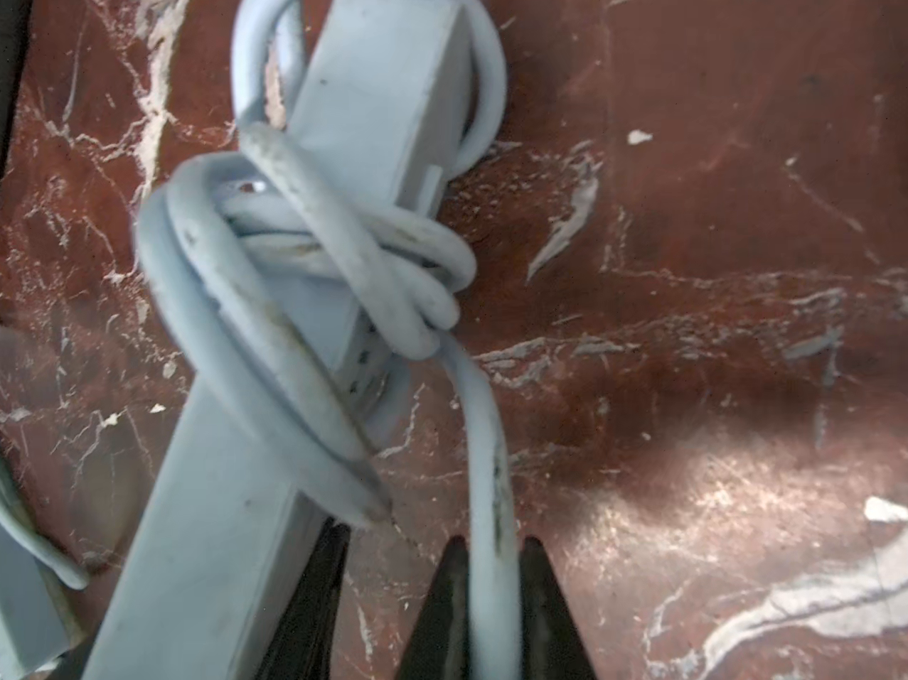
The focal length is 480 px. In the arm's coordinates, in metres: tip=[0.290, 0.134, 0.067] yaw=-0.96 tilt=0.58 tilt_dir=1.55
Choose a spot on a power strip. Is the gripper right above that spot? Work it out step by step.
Power strip: at (229, 527)
Where the gripper would land: (579, 445)
Offset right in the picture ≈ -0.040 m
Offset up in the picture ≈ 0.011 m, after correcting for the viewing angle (in raw pixels, the point is below the landing spot)
Picture right, in the arm's axes = (cos(yaw), sin(yaw)) = (cos(-0.96), sin(-0.96)) = (0.574, -0.819)
Picture up, in the arm's axes = (-sin(yaw), cos(yaw)) = (0.819, 0.574)
Move = offset right × picture right + offset up × picture up = -0.040 × (0.574, -0.819) + 0.011 × (0.819, 0.574) = (-0.014, 0.039) m
Target = tip + move = (0.290, 0.134) + (-0.014, 0.039) = (0.276, 0.173) m
Distance to move = √((-0.014)² + 0.039²) = 0.041 m
Lined up (within 0.02 m)? 0.041 ≥ 0.02, so no
